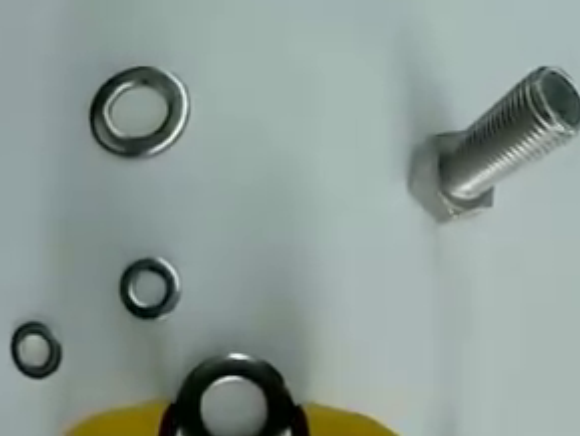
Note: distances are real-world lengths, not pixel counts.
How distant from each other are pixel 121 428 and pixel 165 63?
0.12 metres

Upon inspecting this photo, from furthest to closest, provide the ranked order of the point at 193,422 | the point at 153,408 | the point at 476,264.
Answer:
1. the point at 476,264
2. the point at 193,422
3. the point at 153,408

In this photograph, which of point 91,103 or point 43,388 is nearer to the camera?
point 43,388

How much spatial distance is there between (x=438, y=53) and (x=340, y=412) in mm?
141

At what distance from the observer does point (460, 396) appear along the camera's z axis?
0.430 ft

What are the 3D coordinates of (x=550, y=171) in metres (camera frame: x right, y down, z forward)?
(0.113, -0.019, 0.157)

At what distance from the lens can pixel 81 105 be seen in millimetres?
135

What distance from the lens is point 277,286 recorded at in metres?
0.13

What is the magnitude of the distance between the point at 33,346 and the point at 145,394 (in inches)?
1.60

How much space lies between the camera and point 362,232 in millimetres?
139

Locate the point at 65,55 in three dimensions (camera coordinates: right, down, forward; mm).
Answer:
(-84, -64, 139)

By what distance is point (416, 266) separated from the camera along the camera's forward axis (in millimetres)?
139

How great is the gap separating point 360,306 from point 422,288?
0.076 feet

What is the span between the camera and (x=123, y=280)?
0.12m

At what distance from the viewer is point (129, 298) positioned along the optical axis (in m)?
0.12

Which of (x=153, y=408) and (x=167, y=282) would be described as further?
(x=167, y=282)

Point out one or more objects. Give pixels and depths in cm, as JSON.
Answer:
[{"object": "small washer", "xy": [149, 286], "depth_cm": 12.5}, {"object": "large washer", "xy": [233, 374], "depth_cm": 12.2}, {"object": "upright bolt", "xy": [494, 145], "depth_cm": 10.4}, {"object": "smaller washer", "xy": [37, 348], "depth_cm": 11.5}]

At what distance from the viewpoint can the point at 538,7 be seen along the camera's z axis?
183mm
